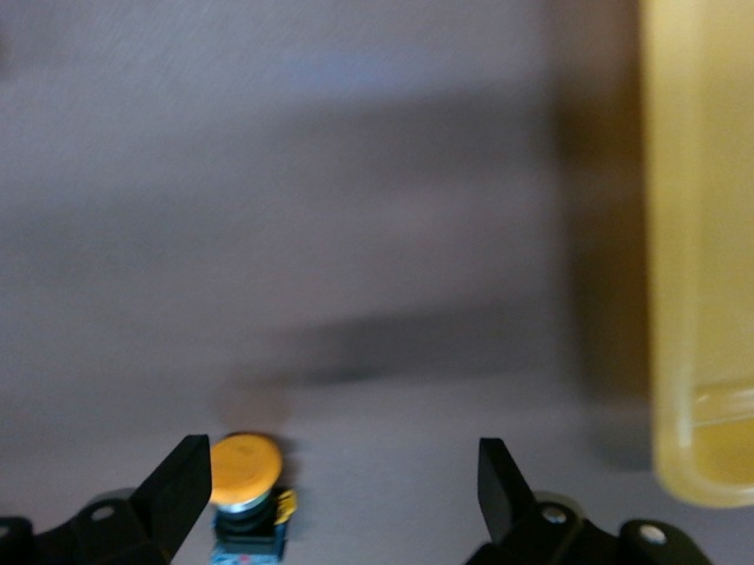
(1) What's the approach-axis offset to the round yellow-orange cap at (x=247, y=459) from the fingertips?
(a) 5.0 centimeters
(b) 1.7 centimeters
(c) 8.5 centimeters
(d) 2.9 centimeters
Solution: a
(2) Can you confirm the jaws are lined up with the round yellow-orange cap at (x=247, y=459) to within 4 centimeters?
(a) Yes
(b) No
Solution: b
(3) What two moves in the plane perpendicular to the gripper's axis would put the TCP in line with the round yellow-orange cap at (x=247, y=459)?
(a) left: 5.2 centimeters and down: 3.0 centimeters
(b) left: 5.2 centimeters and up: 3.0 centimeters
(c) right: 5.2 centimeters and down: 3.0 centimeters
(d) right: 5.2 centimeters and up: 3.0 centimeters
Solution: a
